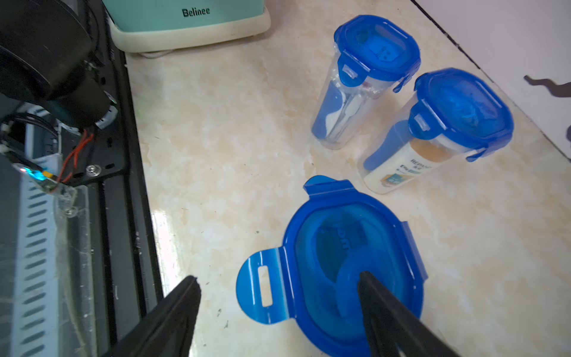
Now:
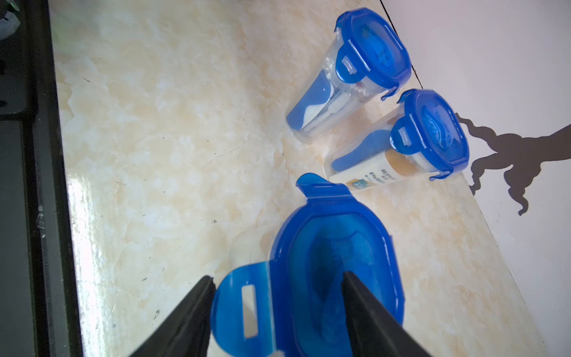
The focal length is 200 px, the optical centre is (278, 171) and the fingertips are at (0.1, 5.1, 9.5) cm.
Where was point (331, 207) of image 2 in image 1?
[333, 200]
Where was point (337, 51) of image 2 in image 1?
[337, 61]
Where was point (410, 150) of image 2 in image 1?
[432, 135]
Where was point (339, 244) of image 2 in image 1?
[347, 233]
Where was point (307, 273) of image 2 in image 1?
[315, 257]
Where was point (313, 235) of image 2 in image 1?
[317, 224]
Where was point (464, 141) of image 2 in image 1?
[505, 111]
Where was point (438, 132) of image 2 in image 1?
[465, 109]
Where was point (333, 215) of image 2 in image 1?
[335, 207]
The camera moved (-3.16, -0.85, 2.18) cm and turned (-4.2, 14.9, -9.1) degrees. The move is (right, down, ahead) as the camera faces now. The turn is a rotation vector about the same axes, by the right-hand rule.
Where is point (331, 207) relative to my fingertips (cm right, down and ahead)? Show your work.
Match in image 1: (333, 200)
Lens distortion: small
Corrected for the turn = (333, 200) rotated by (4.2, -14.9, 9.1) degrees = (276, 188)
Disparity in x = 276 - 331 = -55 px
Pixels from centre = 276 - 278 = -2 px
Depth = (focal length · move right - pixels from centre · move ahead) / disparity = (200 · (-3.16) - (-2) · 2.18) / (-55) = (-632 - (-4.36)) / (-55) = -627.64 / (-55) = 11.4 cm
Right of the camera ≈ 3.0 cm
Down from the camera ≈ 1.9 cm
From the fingertips = (right, down, depth) - fingertips = (3.0, 1.9, 11.4) - (0.1, 5.1, 9.5) = (2.9, -3.2, 1.9) cm
Would closing now pinch that exact spot? no
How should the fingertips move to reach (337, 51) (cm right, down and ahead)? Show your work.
Match in image 1: (337, 61)
Lens distortion: small
Corrected for the turn = (337, 61) rotated by (4.2, -14.9, 9.1) degrees = (302, 54)
Disparity in x = 302 - 337 = -35 px
Pixels from centre = 302 - 278 = 24 px
Depth = (focal length · move right - pixels from centre · move ahead) / disparity = (200 · (-3.16) - 24 · 2.18) / (-35) = (-632 - 52.32) / (-35) = -684.32 / (-35) = 19.6 cm
Right of the camera ≈ 5.8 cm
Down from the camera ≈ -11.1 cm
From the fingertips = (right, down, depth) - fingertips = (5.8, -11.1, 19.6) - (0.1, 5.1, 9.5) = (5.7, -16.2, 10.1) cm
Would closing now pinch that exact spot? no
